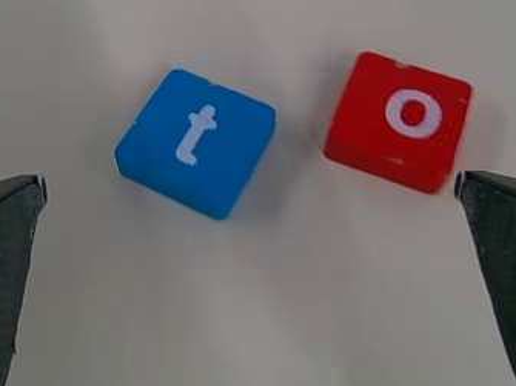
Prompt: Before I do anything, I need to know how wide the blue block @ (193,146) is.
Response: Roughly 3.1cm.

